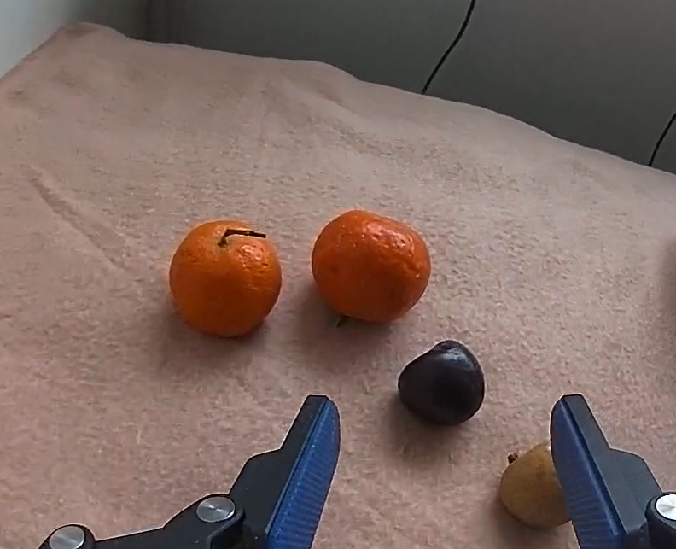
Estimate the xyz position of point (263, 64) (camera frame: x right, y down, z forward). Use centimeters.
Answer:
(-4.7, -11.9, 28.3)

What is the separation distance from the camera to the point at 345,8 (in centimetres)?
38.8

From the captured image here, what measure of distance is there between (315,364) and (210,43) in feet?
1.186

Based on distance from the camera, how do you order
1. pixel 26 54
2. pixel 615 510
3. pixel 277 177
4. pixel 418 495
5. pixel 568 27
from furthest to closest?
1. pixel 568 27
2. pixel 26 54
3. pixel 277 177
4. pixel 418 495
5. pixel 615 510

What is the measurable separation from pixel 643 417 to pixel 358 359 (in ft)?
0.374

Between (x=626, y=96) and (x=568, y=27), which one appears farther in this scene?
(x=626, y=96)

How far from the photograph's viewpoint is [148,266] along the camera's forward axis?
0.593 feet

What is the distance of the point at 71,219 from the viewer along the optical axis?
0.187 meters

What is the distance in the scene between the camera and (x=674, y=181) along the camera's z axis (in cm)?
31.1

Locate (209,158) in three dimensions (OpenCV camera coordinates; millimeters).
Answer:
(-58, -50, 223)

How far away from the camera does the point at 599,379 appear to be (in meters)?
0.182

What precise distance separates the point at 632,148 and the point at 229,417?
46.5 cm

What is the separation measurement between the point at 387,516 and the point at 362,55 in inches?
14.76

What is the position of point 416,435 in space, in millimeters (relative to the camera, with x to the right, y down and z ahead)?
(24, 51, 158)

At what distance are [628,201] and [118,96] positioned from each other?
0.289 metres

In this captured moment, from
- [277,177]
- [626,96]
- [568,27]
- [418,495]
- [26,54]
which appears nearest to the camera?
[418,495]

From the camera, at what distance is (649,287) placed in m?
0.223

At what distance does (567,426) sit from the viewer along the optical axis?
0.324ft

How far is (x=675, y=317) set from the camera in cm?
21.3

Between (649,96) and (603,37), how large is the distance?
3.22 inches

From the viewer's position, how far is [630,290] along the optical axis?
0.219m

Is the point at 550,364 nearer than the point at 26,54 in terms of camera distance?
Yes

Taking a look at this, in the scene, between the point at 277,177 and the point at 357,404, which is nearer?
the point at 357,404
